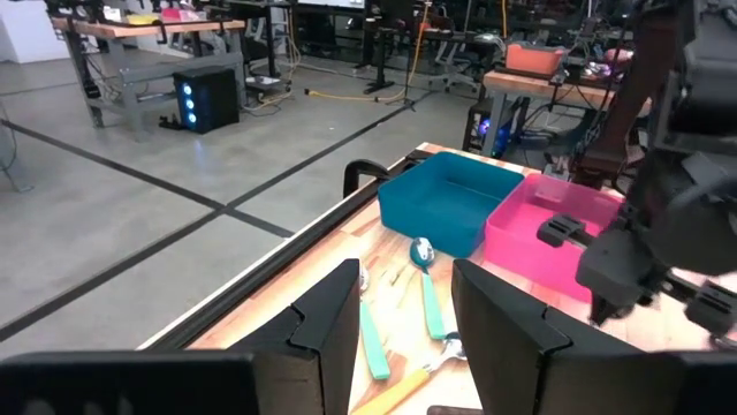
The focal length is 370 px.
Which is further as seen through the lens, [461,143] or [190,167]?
[461,143]

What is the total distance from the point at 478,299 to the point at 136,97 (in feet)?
11.71

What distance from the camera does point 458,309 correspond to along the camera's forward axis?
0.324ft

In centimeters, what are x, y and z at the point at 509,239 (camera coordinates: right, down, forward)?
(19.2, 3.9, 52.0)

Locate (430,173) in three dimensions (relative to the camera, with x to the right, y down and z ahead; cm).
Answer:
(12.1, -7.8, 78.2)

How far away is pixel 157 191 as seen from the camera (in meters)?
2.37

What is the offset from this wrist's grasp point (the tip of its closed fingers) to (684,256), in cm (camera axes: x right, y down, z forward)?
(21.5, 1.4, 15.6)

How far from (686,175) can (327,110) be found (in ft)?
12.76

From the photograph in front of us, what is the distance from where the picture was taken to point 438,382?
0.40m

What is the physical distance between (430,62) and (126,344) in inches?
190.48

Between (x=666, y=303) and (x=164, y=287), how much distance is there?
176.9 centimetres

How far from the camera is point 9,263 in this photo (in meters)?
1.74

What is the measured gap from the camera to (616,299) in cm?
32.9

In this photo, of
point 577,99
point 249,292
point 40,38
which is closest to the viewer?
point 249,292

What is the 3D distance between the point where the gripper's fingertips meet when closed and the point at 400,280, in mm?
439

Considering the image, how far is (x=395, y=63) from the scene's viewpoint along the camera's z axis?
534.2 cm

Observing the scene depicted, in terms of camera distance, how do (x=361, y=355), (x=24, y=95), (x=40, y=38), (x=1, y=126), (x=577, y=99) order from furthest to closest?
1. (x=40, y=38)
2. (x=24, y=95)
3. (x=1, y=126)
4. (x=577, y=99)
5. (x=361, y=355)

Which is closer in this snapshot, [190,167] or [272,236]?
[272,236]

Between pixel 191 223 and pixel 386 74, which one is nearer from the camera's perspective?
pixel 191 223

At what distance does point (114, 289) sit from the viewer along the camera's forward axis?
162.5cm

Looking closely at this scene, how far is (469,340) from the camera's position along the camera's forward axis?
0.301ft

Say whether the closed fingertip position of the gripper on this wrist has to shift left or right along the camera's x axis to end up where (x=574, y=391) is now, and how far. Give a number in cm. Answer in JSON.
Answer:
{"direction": "right", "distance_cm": 1.8}

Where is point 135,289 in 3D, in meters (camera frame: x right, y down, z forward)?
(-1.046, 0.348, 1.631)

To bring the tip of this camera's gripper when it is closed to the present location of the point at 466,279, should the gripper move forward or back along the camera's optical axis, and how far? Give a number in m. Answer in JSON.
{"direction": "back", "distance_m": 0.018}

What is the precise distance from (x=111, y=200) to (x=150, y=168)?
1.425ft

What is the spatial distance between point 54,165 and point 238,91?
1.53m

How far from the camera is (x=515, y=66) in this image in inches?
77.12
